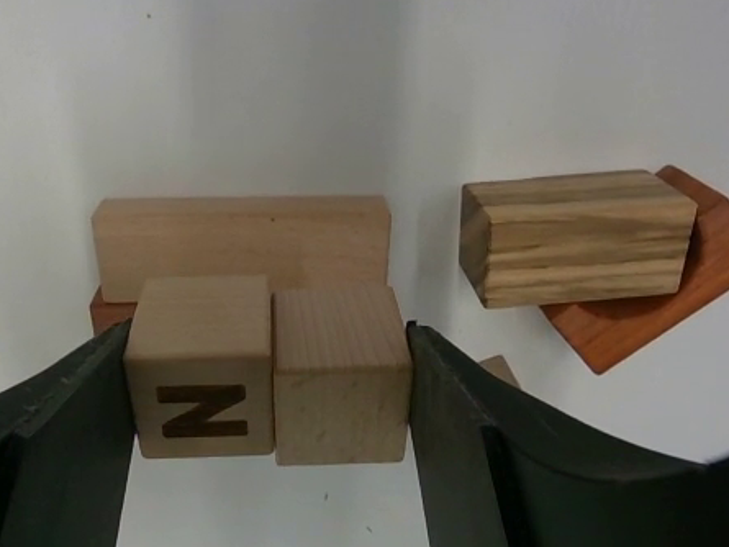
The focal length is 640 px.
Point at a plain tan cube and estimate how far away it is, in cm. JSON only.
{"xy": [341, 351], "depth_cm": 13.3}
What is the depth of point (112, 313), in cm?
20.2
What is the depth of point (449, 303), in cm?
22.3
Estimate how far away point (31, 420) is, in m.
0.09
